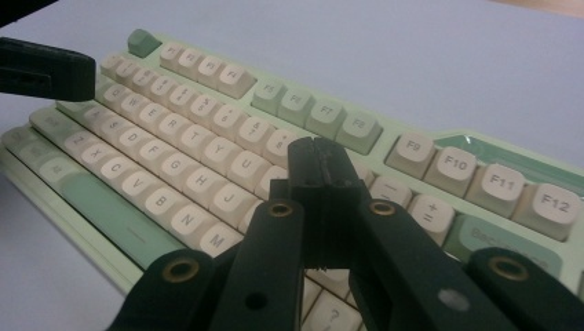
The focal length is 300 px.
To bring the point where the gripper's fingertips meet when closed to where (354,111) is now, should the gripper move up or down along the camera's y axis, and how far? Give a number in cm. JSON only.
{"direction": "up", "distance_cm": 3.4}

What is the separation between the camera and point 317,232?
7.2 centimetres

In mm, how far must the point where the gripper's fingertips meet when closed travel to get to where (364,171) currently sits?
34

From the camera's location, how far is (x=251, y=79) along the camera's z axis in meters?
0.19

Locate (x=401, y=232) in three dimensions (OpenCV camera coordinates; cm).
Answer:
(2.1, 1.3, 5.8)

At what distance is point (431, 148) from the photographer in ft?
0.45

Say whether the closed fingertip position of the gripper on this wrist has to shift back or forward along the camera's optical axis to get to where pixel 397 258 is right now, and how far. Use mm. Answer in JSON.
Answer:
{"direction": "back", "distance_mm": 61}

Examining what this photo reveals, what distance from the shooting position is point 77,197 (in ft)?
0.50

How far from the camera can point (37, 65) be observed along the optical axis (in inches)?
5.78

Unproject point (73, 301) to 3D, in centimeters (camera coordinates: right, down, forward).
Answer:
(-10.9, 6.8, 14.9)

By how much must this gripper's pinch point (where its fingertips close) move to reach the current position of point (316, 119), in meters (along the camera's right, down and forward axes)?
(0.004, -0.030, 0.044)

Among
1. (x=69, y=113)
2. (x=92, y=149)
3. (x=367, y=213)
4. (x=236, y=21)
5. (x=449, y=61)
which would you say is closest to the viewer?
(x=367, y=213)

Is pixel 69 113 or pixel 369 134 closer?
pixel 369 134

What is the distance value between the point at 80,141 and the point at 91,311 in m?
0.09

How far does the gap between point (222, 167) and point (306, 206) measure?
93 millimetres

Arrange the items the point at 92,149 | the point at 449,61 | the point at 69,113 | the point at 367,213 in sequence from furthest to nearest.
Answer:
the point at 449,61 > the point at 69,113 > the point at 92,149 > the point at 367,213

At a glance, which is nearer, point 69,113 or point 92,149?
point 92,149

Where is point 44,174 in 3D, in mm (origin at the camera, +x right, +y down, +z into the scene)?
(-136, 5, 164)

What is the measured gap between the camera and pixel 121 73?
0.20 m

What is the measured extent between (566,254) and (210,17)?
32.8cm

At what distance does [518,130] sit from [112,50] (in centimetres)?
34.4

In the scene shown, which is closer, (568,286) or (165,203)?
(568,286)

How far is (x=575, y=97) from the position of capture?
0.650ft

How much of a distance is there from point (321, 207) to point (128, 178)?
0.12 m

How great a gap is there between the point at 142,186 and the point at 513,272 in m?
0.15

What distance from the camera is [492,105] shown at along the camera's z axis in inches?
7.91

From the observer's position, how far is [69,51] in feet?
0.52
